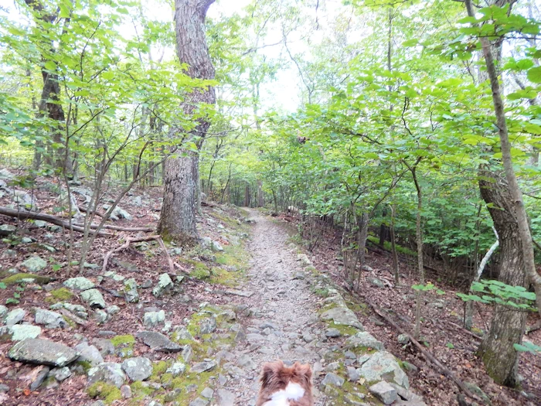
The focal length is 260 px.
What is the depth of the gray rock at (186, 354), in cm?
337.7
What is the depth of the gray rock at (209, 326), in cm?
409.8
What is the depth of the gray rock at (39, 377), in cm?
232.0
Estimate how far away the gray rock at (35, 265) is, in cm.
395.1
